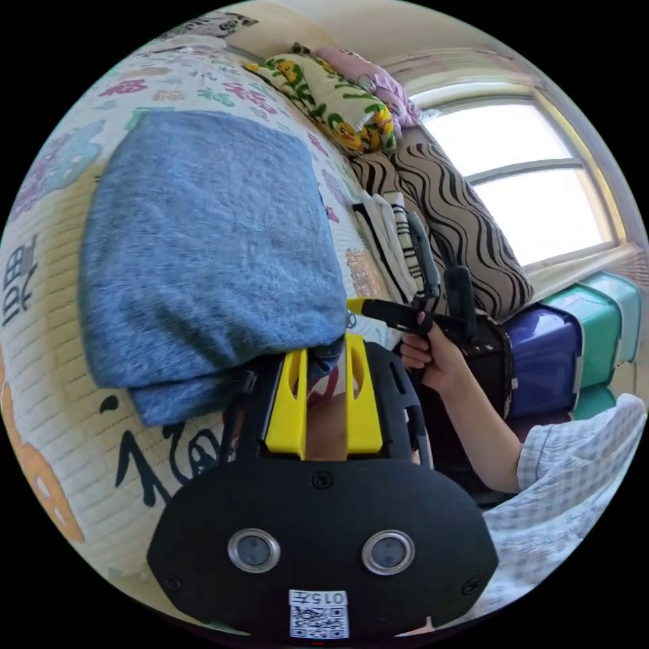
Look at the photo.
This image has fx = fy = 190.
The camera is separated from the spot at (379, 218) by 19.3 inches.
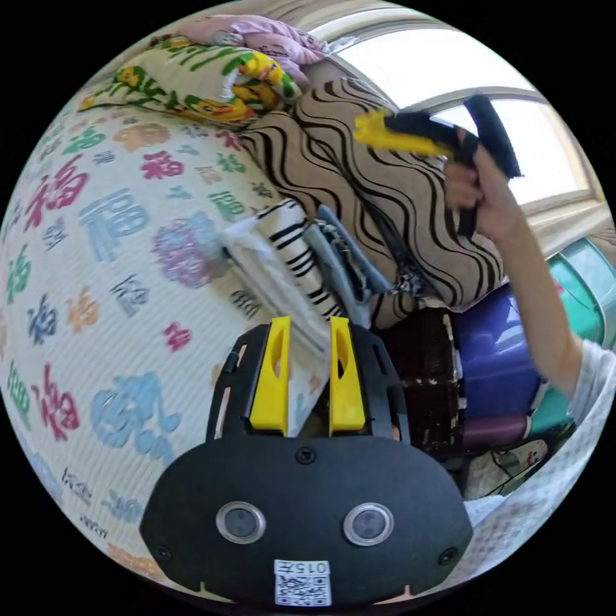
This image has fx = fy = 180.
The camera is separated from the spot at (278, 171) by 19.8 inches.
